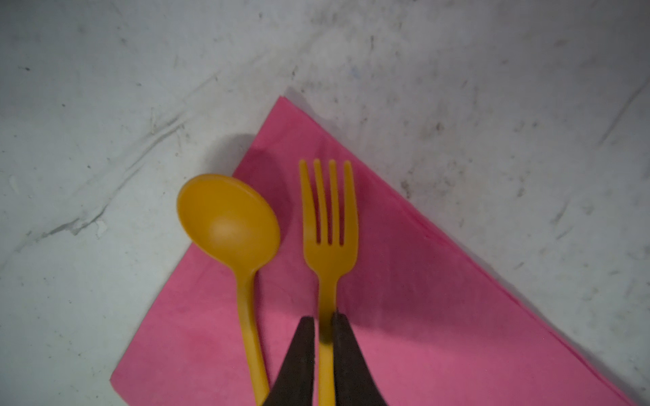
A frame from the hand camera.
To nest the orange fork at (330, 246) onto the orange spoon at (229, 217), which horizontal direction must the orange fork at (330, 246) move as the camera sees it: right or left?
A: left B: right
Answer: A
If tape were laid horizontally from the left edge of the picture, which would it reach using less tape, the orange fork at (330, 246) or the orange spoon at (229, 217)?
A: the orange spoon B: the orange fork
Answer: A
